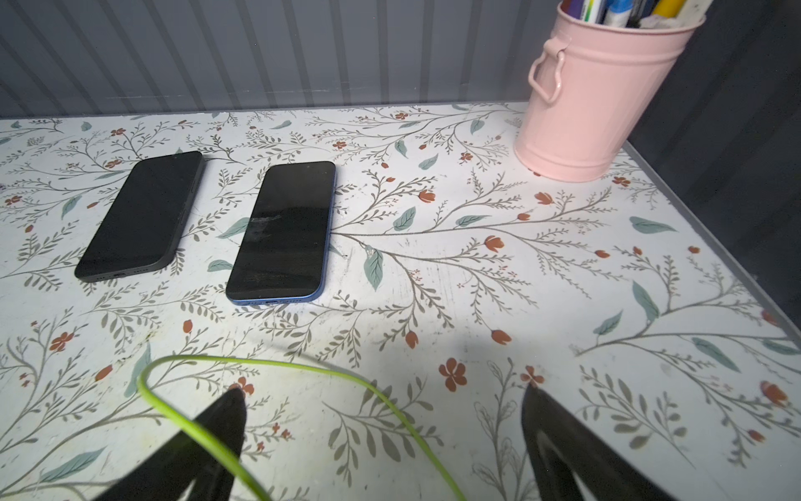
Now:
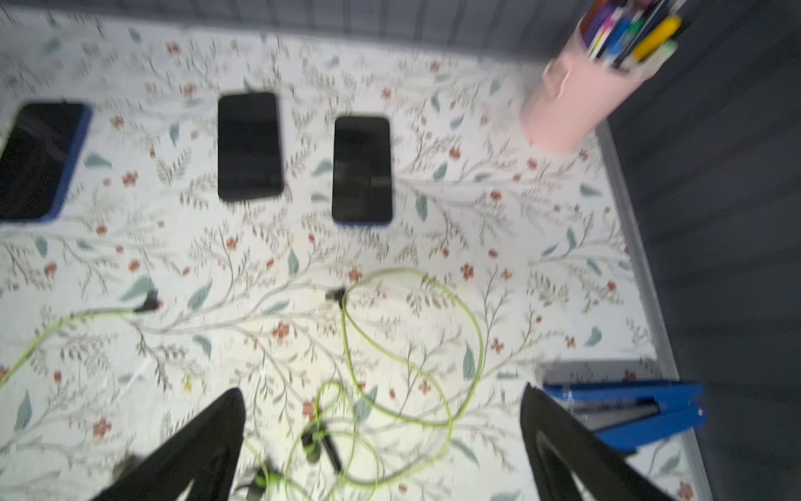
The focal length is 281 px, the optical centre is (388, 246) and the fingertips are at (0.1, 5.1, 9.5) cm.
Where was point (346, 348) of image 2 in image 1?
out of view
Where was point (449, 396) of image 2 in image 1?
out of view
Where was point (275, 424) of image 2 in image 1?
out of view
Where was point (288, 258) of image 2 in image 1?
[136, 362]
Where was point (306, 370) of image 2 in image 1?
out of view
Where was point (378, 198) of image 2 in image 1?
[303, 260]
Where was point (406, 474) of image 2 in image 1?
out of view
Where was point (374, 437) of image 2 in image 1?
out of view
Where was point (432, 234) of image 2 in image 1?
[389, 308]
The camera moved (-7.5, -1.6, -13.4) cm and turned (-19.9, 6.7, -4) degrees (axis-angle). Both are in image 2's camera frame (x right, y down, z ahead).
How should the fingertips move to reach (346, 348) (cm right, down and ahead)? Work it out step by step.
Same point in image 1: out of view, so can't triangulate
Estimated depth ≈ 28.1 cm
Right of the camera ≈ -4.1 cm
Down from the camera ≈ 9.5 cm
From the fingertips = (right, down, depth) - fingertips = (-4.1, 9.5, 28.1) - (0.1, 5.1, 9.5) = (-4.2, 4.4, 18.6) cm
Would the fingertips close on that exact spot? no
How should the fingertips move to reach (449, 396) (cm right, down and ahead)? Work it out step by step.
Same point in image 1: out of view, so can't triangulate
Estimated depth ≈ 27.7 cm
Right of the camera ≈ 6.1 cm
Down from the camera ≈ 13.8 cm
From the fingertips = (right, down, depth) - fingertips = (6.1, 13.8, 27.7) - (0.1, 5.1, 9.5) = (6.0, 8.7, 18.2) cm
Would the fingertips close on that exact spot? no
